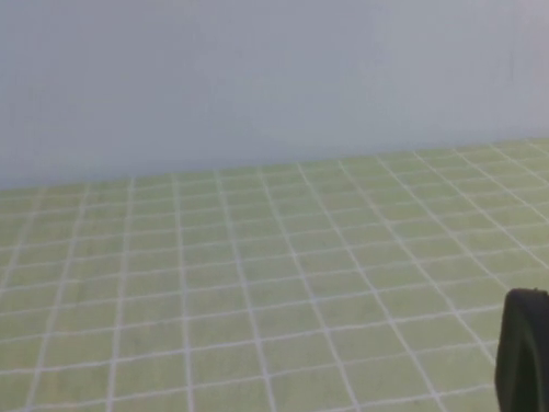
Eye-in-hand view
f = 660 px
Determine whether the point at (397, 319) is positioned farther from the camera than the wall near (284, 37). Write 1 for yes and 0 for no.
0
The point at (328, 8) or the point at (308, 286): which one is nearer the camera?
point at (308, 286)
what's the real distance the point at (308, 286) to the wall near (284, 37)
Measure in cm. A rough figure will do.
31
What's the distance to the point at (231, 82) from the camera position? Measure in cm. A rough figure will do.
71
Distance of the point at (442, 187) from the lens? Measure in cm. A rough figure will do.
67
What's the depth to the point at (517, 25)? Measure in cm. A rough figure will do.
73
